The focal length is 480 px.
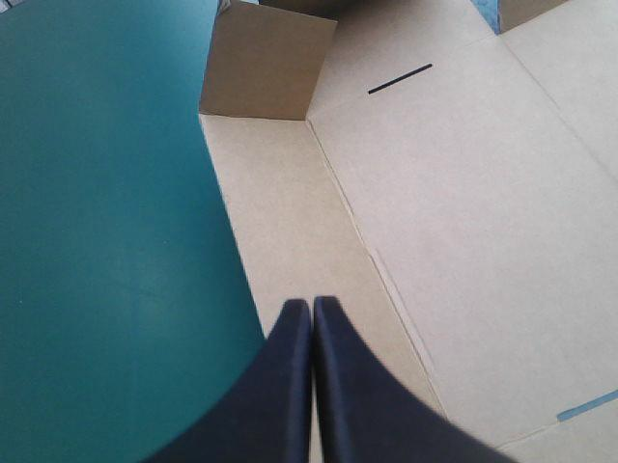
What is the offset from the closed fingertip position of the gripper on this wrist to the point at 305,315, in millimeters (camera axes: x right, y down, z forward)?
(-1, -8, -16)

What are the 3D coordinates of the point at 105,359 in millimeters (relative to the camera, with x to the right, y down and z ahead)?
(-150, 114, 362)

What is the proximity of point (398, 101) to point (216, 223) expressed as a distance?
0.18m

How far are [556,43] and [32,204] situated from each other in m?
0.47

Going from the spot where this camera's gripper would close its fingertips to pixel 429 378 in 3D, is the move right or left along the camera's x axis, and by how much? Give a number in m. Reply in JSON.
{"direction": "right", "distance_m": 0.077}

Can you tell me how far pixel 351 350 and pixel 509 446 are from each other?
0.25 m

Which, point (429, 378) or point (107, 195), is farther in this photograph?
point (107, 195)

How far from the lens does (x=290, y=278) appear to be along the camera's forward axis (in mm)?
307

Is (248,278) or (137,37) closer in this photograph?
(248,278)

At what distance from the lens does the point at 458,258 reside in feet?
1.09

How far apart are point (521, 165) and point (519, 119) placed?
1.60 inches

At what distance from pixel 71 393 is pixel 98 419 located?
3.1cm

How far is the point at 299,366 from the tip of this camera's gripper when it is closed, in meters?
0.04

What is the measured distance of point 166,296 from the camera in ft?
1.23

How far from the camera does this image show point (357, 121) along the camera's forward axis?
1.313 feet

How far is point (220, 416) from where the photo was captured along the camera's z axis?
0.229 feet

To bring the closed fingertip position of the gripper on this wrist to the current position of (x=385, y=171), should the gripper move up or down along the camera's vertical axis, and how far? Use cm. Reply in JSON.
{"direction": "up", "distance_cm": 6.0}

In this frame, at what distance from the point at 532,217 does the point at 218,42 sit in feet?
0.81

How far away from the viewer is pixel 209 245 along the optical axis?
0.39m

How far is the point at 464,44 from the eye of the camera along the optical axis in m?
0.41

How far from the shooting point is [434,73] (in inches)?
15.90

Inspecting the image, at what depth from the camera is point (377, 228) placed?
356 millimetres

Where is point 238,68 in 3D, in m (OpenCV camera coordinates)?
(-0.048, -0.102, 0.349)

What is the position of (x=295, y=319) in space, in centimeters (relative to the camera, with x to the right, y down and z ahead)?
(-0.2, 2.4, 10.2)
